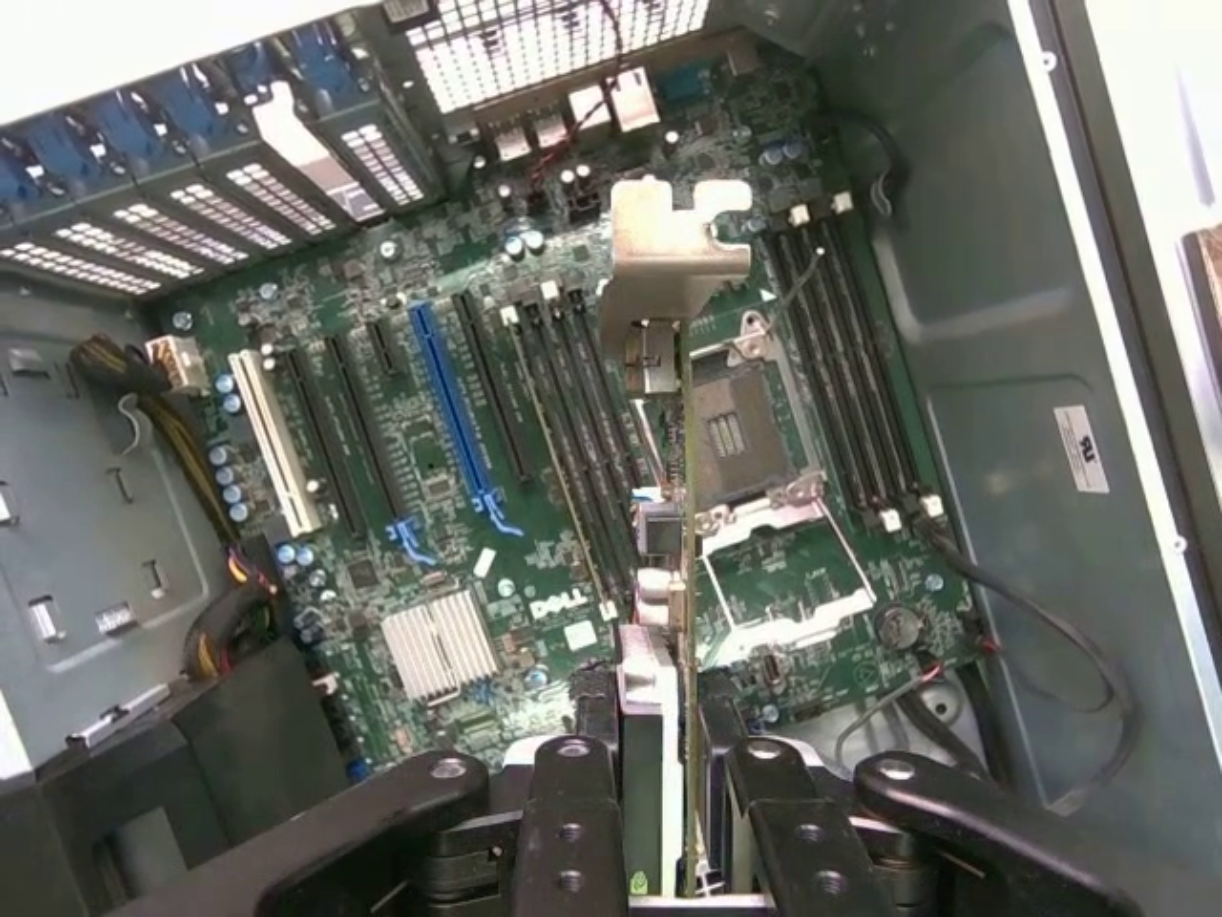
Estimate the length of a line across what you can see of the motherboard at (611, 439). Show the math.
Actual span ≈ 30.2 cm
Endpoints: (278, 557), (892, 340)
Span in pixels = sqrt((892 - 278)^2 + (557 - 340)^2) = 651 px
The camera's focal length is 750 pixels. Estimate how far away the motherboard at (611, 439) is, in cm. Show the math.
Distance from the camera = focal length * actual span / span in pixels = 750 * 30.2 / 651 = 34.8 cm
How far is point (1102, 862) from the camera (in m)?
0.082
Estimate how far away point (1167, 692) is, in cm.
23.6
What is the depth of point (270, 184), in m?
0.266
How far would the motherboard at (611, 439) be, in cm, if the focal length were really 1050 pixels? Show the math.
Distance from the camera = focal length * actual span / span in pixels = 1050 * 30.2 / 651 = 48.7 cm
